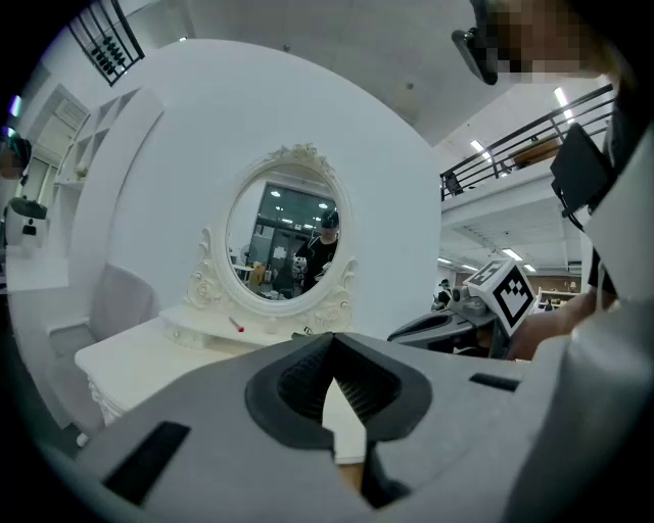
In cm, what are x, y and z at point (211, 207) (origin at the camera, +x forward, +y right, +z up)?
(51.3, -47.0, 20.4)

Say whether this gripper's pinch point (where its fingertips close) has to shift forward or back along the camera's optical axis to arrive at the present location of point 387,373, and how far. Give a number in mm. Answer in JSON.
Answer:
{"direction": "back", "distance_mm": 52}

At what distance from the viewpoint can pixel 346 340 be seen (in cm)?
9.3

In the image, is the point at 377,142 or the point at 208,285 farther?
the point at 377,142

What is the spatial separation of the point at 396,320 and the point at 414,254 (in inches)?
13.41

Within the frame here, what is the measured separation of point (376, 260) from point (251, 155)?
0.724 meters

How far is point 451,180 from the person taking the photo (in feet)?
8.997

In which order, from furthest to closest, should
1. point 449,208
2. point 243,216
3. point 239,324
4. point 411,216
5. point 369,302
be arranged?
point 449,208
point 411,216
point 369,302
point 243,216
point 239,324

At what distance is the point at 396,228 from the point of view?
70.8 centimetres

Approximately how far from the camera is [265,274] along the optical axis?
58.7 centimetres

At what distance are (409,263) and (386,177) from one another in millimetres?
451

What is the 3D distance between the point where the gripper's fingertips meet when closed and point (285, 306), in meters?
0.502

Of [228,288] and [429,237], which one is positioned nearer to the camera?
[228,288]

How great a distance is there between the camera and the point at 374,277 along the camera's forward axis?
2.194 feet

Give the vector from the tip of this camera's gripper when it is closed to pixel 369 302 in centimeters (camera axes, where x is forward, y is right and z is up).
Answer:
(55.0, 17.2, -14.3)

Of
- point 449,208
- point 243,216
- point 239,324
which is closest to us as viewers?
point 239,324

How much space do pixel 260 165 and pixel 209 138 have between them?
361 mm

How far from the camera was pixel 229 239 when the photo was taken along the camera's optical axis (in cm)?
55.2

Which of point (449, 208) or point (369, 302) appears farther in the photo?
point (449, 208)

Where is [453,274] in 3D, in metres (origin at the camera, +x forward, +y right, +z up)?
(5.820, 5.576, -0.694)

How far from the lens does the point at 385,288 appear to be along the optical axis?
68.1cm

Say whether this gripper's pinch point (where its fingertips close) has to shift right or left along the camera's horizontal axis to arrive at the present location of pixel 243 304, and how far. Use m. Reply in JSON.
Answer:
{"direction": "left", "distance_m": 0.323}

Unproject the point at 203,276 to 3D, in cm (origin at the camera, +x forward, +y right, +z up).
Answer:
(49.3, -47.5, -6.7)

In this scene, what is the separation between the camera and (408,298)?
2.339 ft

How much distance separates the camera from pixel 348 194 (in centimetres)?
64.8

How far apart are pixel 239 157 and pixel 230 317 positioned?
0.664m

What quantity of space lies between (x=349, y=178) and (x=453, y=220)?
2913 millimetres
